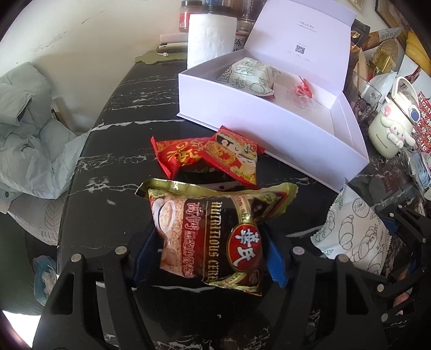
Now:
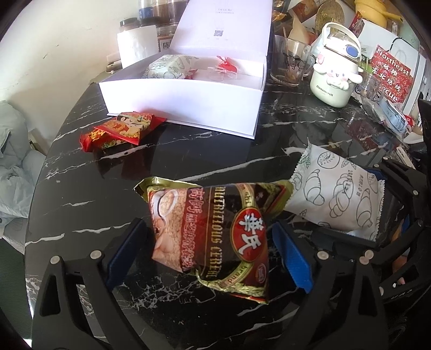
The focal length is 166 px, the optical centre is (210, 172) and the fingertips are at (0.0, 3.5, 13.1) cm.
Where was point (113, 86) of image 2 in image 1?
[195, 84]
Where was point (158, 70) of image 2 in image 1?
[245, 76]
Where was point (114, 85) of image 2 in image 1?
[197, 83]
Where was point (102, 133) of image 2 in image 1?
[197, 157]
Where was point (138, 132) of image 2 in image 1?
[252, 172]
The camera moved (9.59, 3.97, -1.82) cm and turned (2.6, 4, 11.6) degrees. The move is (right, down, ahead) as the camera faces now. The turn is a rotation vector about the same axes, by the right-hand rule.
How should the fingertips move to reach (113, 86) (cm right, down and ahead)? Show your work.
Same point in image 1: (195, 84)
Lens distortion: too large to triangulate
Depth ≈ 17.2 cm
Right of the camera ≈ -12.9 cm
Down from the camera ≈ -11.6 cm
Offset = (right, down, depth) − fingertips = (-12.9, -11.6, 17.2) − (0.0, 3.5, 13.1) = (-12.9, -15.1, 4.1) cm
Between the fingers? no
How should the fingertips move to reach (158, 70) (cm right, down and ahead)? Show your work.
Same point in image 1: (245, 76)
Lens distortion: too large to triangulate
Depth ≈ 23.1 cm
Right of the camera ≈ -8.7 cm
Down from the camera ≈ -17.3 cm
Offset = (right, down, depth) − fingertips = (-8.7, -17.3, 23.1) − (0.0, 3.5, 13.1) = (-8.7, -20.8, 10.0) cm
Between the fingers? no
